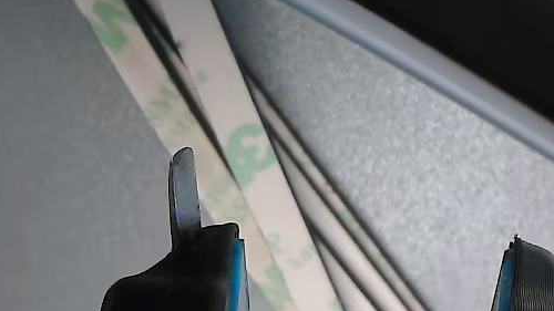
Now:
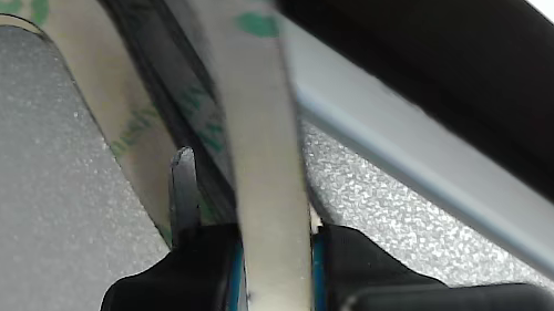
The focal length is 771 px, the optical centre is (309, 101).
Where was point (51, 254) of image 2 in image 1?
[19, 104]
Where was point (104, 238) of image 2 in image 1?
[58, 81]
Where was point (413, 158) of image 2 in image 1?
out of view
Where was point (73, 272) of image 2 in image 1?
[36, 119]
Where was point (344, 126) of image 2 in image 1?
out of view
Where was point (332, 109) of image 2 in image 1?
out of view
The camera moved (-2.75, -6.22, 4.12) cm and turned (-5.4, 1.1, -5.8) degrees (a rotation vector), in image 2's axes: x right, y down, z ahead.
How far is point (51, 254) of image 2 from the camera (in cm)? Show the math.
Match in image 1: (19, 104)
Lens distortion: too large to triangulate
Depth ~ 16.3 cm
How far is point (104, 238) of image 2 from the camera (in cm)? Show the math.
Match in image 1: (58, 81)
Lens distortion: too large to triangulate
Depth ~ 16.0 cm
